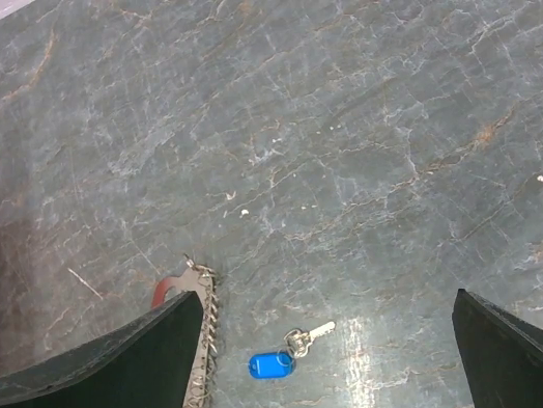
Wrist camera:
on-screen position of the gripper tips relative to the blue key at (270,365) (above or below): above
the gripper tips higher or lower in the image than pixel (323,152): lower
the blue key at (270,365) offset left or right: 0.054 m left
